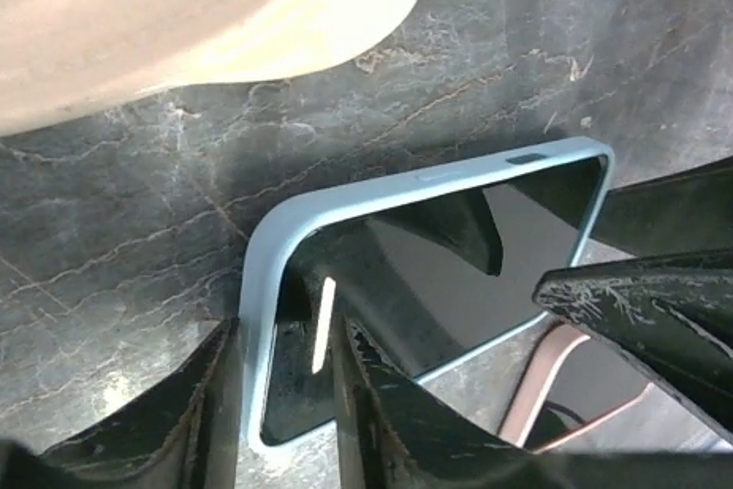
(1) How much further along its pointing direction must the tool tip go to reach the level of the phone located at (432, 255)?
1: 49 millimetres 2: 32 millimetres
Solution: 2: 32 millimetres
(2) Work out how far left or right the phone located at (432, 255) is from the claw.
1: right by 41 millimetres 2: left by 41 millimetres
Solution: 1: right by 41 millimetres
